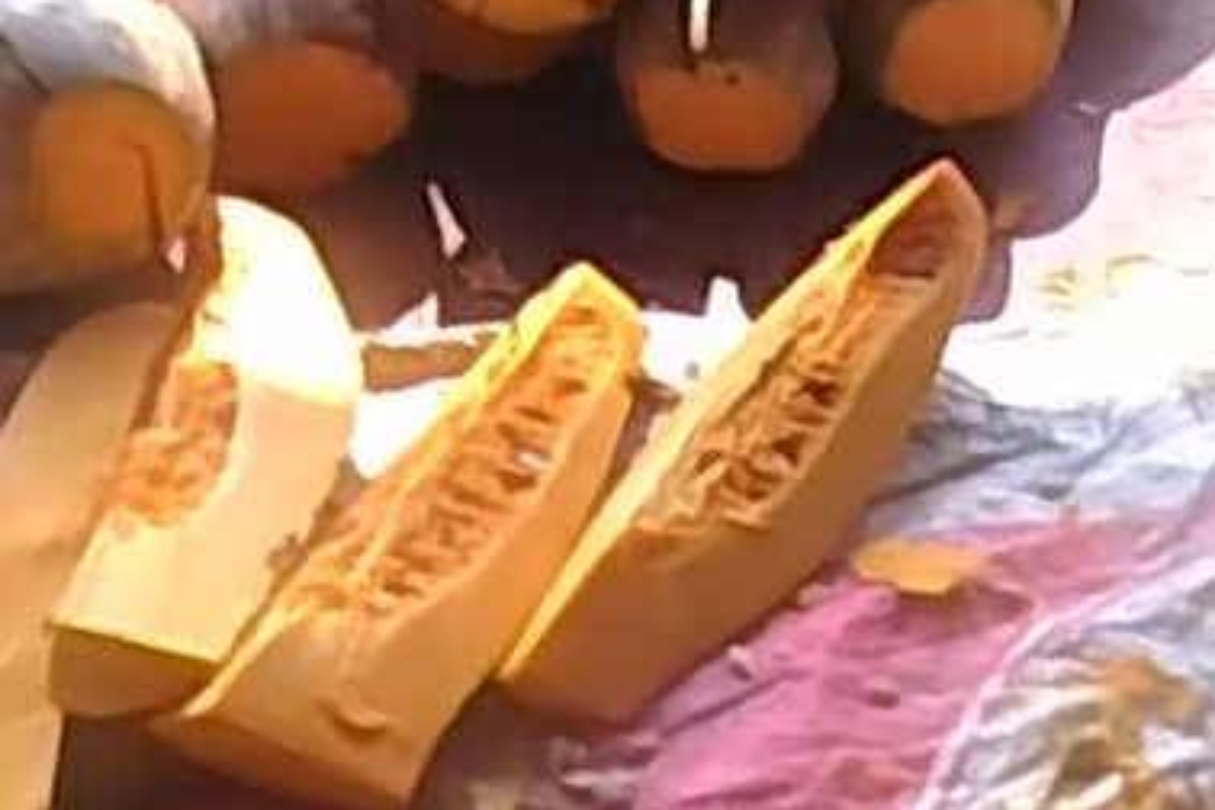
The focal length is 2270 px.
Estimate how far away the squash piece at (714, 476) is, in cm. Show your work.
Endpoints: (988, 217), (522, 704)
Real span ~ 21.6 cm
Apparent span = sqrt((988 - 522)**2 + (704 - 217)**2) = 674 px
Depth = focal length * real span / apparent span = 2270 * 21.6 / 674 = 72.7 cm
